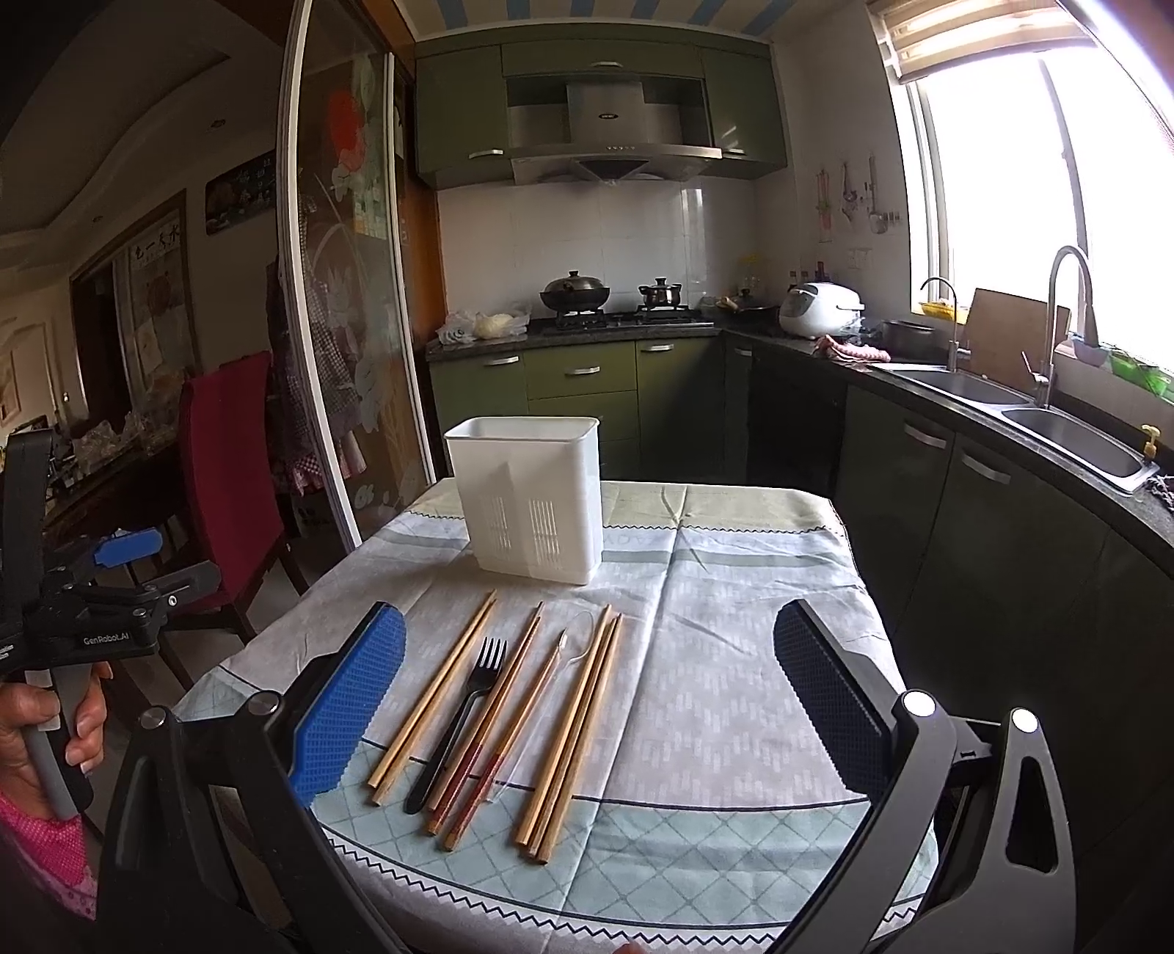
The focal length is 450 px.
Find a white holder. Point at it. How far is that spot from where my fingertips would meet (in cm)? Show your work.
Where the fingertips would meet: at (587, 609), depth ≈ 12.9 cm
White holder: at (529, 500), depth ≈ 41.9 cm
Forward = object depth - fingertip depth = 41.9 - 12.9 = 29.0 cm
Right of the fingertips ≈ -5.1 cm
Down from the fingertips ≈ -2.2 cm
Distance = sqrt(forward^2 + right^2 + down^2) = sqrt(29.0^2 + (-5.1)^2 + (-2.2)^2) = 29.5 cm
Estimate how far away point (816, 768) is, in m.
0.23
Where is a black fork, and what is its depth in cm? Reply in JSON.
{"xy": [461, 716], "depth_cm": 30.3}
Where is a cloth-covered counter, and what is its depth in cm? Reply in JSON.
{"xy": [734, 660], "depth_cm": 33.7}
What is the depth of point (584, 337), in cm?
178.7
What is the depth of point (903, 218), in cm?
113.9
